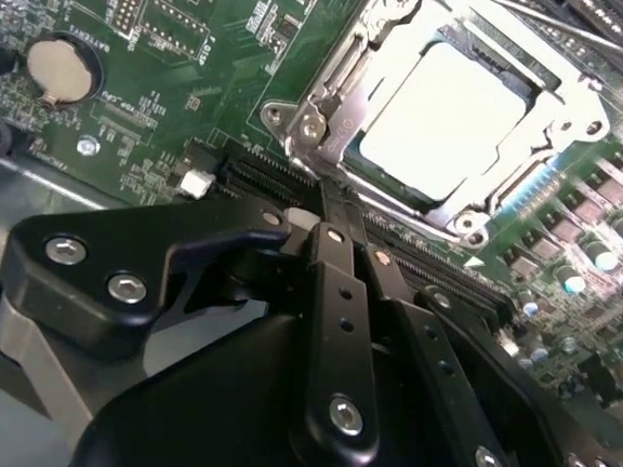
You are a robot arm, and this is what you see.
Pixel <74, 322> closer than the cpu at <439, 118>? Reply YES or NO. YES
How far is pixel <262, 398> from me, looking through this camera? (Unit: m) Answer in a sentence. In camera coordinates, pixel <262, 398> has a depth of 0.067 metres.
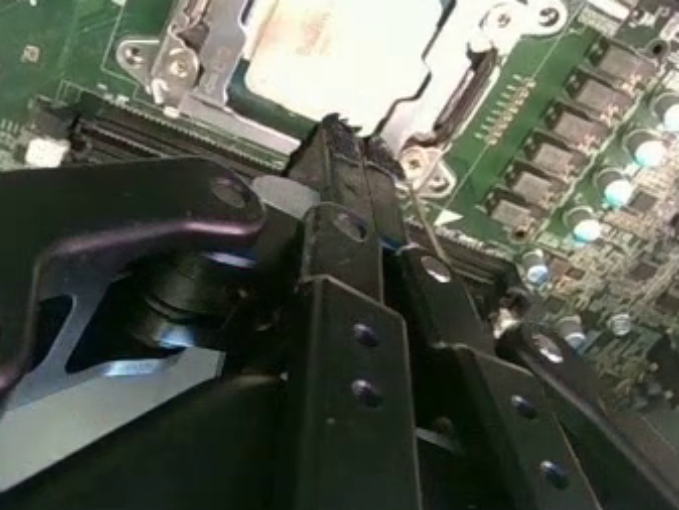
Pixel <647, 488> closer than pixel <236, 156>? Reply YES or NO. YES
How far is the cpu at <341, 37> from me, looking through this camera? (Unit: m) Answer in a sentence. In camera coordinates, the cpu at <341, 37> has a depth of 0.200 metres.
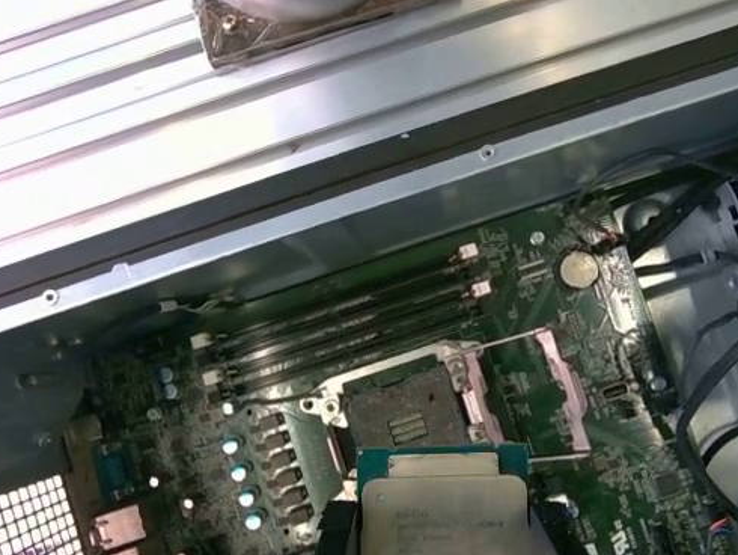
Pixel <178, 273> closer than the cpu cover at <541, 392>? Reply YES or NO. YES
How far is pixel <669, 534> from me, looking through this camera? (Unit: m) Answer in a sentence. In camera coordinates, pixel <669, 534> has a depth of 0.298 metres.
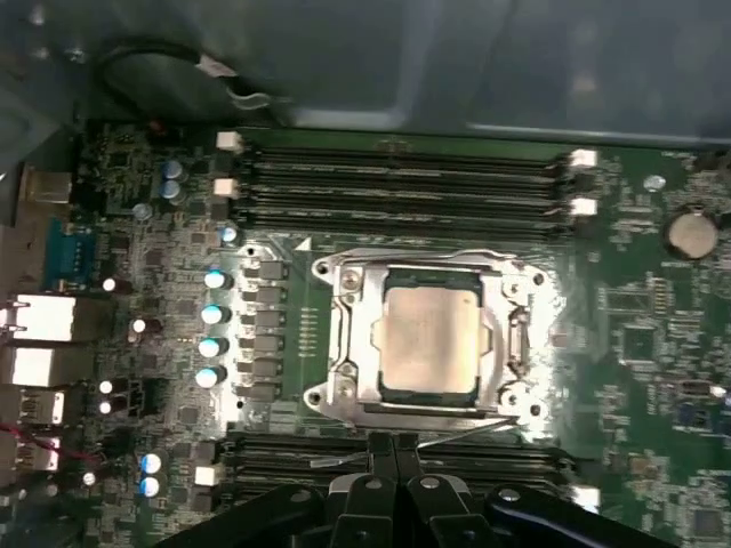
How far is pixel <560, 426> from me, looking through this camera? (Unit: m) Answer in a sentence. In camera coordinates, pixel <560, 426> has a depth of 0.192 metres.
